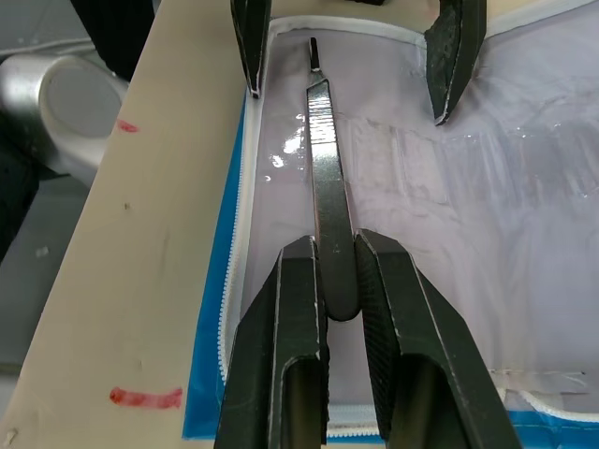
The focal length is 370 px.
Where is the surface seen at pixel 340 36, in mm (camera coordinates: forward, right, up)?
(171, 19, 87)

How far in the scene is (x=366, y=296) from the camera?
0.08 m

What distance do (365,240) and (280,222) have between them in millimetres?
47

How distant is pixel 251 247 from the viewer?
5.00 inches

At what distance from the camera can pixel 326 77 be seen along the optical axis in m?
0.16

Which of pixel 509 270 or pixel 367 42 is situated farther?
pixel 367 42

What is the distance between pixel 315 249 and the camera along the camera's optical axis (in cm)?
8.7

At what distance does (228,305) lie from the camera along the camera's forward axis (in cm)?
11.8

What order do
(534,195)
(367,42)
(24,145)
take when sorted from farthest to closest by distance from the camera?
(24,145), (367,42), (534,195)

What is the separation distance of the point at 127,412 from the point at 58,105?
254 millimetres

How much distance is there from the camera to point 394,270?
0.07 meters

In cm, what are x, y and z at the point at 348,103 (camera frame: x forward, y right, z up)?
(15.5, 2.1, 5.0)

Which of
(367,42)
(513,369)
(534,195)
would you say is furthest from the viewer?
(367,42)

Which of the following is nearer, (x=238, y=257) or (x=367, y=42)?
(x=238, y=257)

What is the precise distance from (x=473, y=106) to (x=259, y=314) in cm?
13.5

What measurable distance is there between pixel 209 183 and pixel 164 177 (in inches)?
0.72

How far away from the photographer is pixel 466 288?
0.406ft

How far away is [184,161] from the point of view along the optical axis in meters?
0.15

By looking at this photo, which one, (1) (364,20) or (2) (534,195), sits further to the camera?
(1) (364,20)

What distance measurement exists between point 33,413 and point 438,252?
14.0cm

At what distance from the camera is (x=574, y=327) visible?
119 mm

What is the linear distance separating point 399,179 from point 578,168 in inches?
2.77

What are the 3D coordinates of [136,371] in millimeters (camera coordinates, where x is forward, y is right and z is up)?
(118, -53, -48)
